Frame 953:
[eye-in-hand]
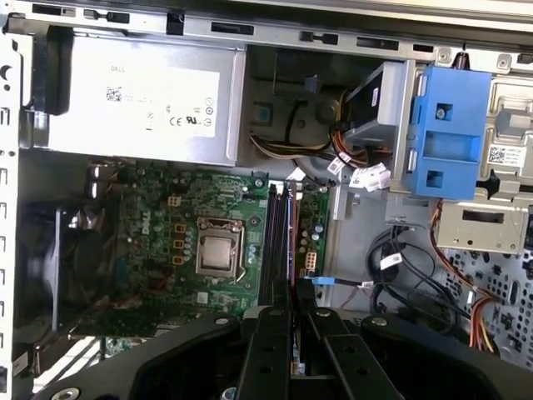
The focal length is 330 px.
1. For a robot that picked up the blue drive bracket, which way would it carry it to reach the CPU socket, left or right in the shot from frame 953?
Left
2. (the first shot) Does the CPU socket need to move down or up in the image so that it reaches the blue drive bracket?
Up
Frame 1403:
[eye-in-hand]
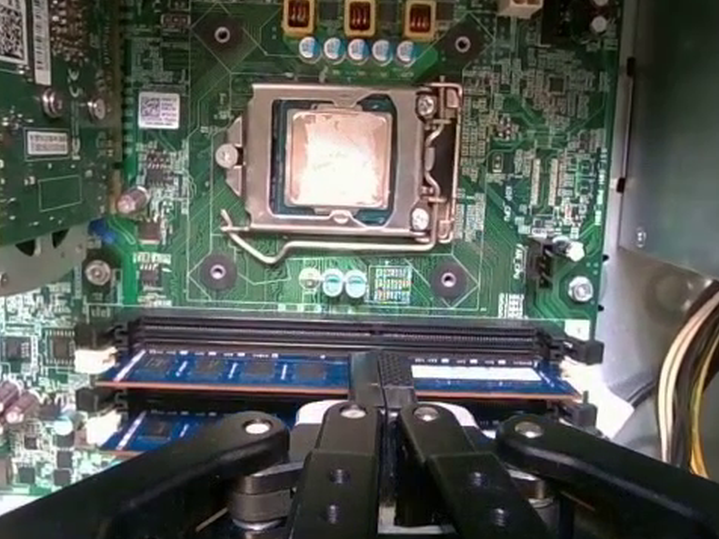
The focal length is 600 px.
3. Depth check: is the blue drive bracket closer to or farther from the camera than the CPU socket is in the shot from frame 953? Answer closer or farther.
Closer
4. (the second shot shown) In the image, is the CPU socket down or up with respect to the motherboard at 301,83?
Down
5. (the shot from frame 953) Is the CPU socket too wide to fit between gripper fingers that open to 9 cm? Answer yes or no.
No
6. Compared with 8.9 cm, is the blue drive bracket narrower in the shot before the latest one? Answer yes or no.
Yes
